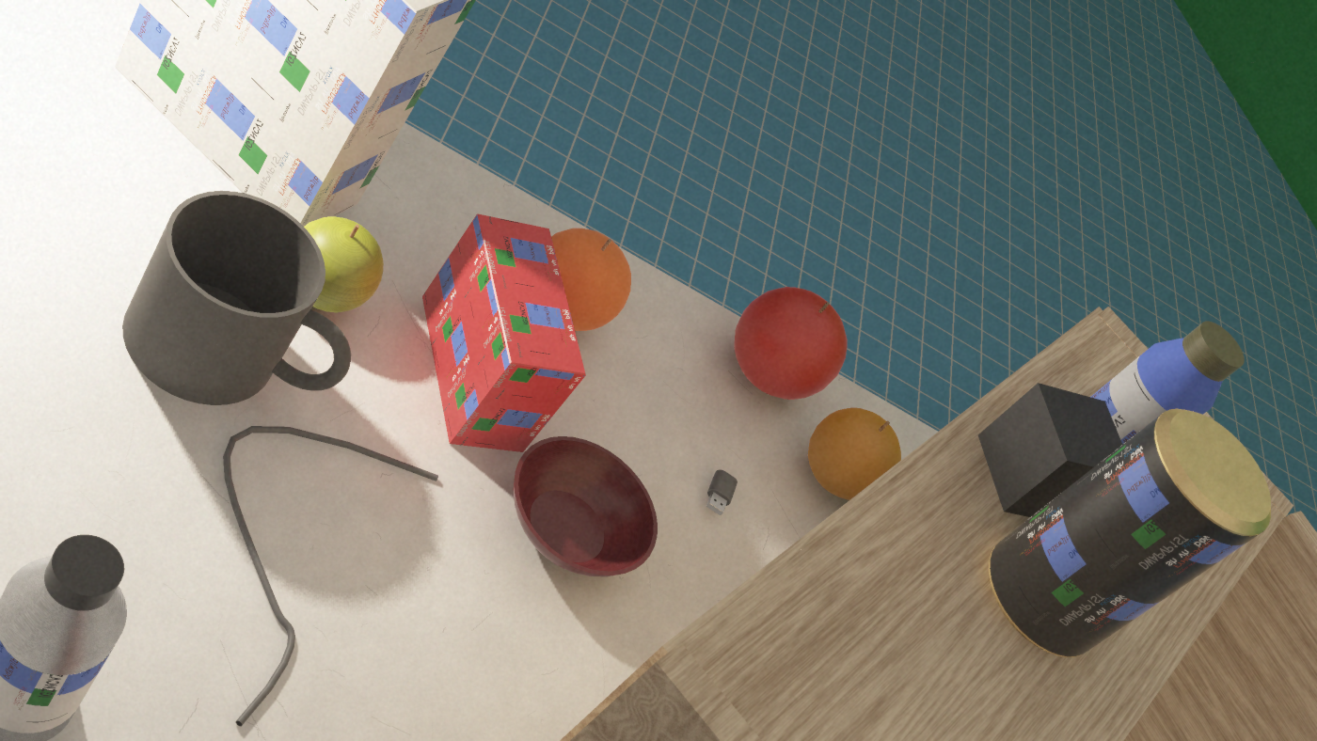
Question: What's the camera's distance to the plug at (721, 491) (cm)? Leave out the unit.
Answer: 105.8

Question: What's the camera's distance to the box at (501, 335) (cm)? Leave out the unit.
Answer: 92.7

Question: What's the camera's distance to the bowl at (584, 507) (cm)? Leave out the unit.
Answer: 99.1

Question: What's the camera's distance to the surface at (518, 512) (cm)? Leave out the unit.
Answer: 92.8

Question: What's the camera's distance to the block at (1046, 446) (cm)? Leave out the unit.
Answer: 76.6

